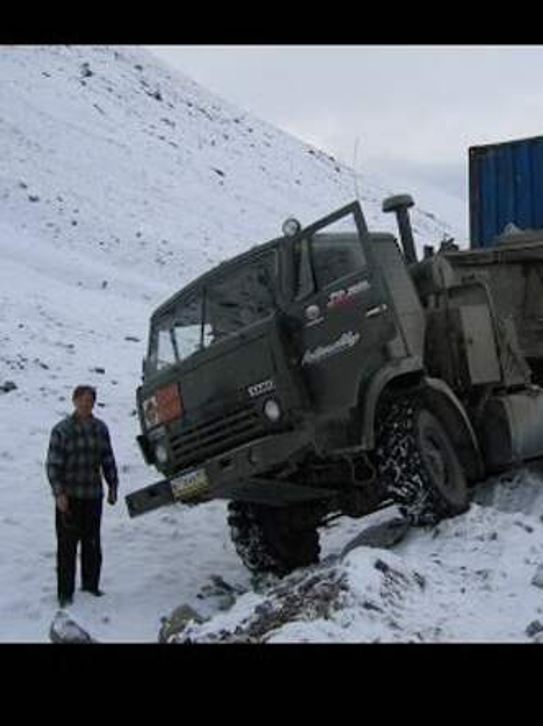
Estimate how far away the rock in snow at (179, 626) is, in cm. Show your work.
Edge pixels: (157, 640), (196, 610)
Actual span ~ 30.6 cm
Apparent span = sqrt((196 - 157)**2 + (640 - 610)**2) = 49 px
Focal length ~ 1030 px
Distance = focal length * actual span / apparent span = 1030 * 30.6 / 49 = 643.2 cm
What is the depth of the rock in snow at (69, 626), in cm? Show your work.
Edge pixels: (48, 638), (94, 638)
Actual span ~ 29.3 cm
Apparent span = 94 - 48 = 46 px
Distance = focal length * actual span / apparent span = 1030 * 29.3 / 46 = 656.1 cm
